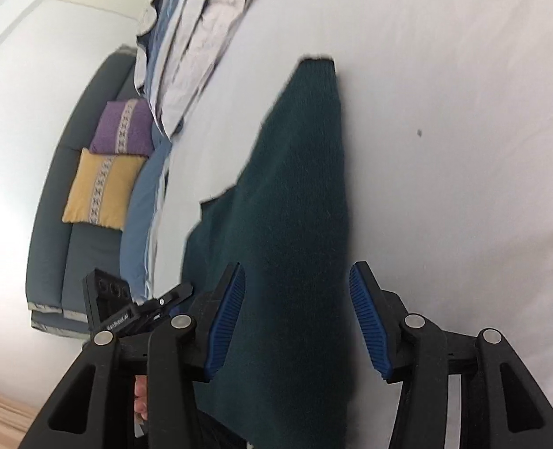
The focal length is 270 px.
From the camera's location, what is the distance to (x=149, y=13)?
0.555 meters

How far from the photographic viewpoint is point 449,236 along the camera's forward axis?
11.0 centimetres

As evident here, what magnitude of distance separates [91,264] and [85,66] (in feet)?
5.088

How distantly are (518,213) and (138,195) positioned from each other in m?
1.180

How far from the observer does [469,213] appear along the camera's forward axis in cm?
10.2

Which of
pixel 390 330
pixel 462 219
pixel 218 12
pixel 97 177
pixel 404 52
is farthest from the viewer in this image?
pixel 97 177

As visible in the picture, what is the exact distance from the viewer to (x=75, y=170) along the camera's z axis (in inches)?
46.18

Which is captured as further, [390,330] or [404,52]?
[404,52]

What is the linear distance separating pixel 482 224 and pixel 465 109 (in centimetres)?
6.1

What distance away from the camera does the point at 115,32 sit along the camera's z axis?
164.4cm

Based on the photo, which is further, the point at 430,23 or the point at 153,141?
the point at 153,141

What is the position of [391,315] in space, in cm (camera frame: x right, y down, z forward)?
(3.6, 3.0, 8.0)

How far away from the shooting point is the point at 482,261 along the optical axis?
94 mm

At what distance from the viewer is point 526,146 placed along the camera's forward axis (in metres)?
0.079

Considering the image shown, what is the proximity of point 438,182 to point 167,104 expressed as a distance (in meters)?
0.788

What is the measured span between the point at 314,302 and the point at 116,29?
8.946 ft

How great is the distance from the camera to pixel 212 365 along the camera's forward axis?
0.067 m

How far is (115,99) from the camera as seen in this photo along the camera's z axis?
4.472ft

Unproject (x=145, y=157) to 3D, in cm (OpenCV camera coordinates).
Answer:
(-68.4, -33.0, 127.3)

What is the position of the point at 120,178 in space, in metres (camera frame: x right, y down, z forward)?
(-0.769, -0.209, 1.171)

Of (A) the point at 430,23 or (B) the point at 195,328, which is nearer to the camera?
(B) the point at 195,328

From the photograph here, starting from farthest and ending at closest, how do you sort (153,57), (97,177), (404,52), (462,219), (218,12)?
1. (97,177)
2. (153,57)
3. (218,12)
4. (404,52)
5. (462,219)

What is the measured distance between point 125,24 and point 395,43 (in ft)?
8.893
